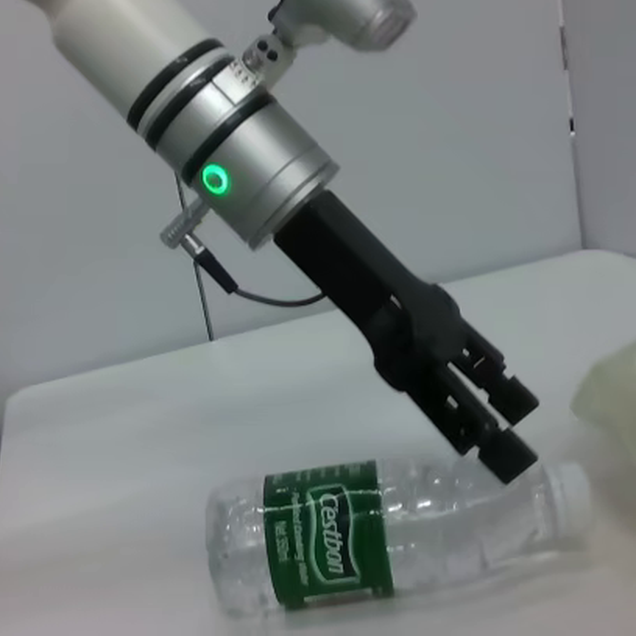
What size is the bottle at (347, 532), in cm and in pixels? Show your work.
Real span ≈ 18.2 cm
Edge pixels: (207, 551), (590, 501)
Span in the image = √((590 − 207)² + (551 − 501)²) = 386 px
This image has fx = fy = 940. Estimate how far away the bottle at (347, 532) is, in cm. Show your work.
Depth = focal length × real span ÷ span in the image = 940 × 18.2 ÷ 386 = 44.3 cm
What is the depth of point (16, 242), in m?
0.824
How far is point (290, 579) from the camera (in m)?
0.431
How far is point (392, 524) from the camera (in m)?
0.433
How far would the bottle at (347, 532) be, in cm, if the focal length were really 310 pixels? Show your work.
Depth = focal length × real span ÷ span in the image = 310 × 18.2 ÷ 386 = 14.6 cm
